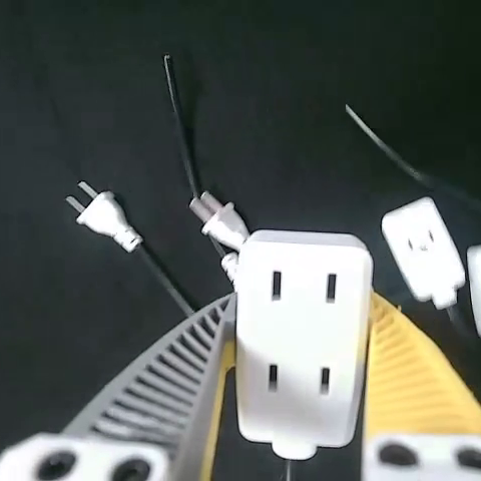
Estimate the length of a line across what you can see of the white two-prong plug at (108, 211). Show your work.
True span ≈ 2.3 cm
Edges: (97, 231), (115, 200)
Span in the image = √((115 - 97)² + (231 - 200)²) = 36 px
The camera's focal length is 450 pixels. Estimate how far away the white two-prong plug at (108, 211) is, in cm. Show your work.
Distance from the camera = focal length × true span / span in the image = 450 × 2.3 / 36 = 28.8 cm
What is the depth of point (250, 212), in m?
0.28
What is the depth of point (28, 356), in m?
0.30
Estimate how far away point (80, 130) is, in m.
0.30
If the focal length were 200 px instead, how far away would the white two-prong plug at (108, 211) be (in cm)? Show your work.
Distance from the camera = focal length × true span / span in the image = 200 × 2.3 / 36 = 12.8 cm
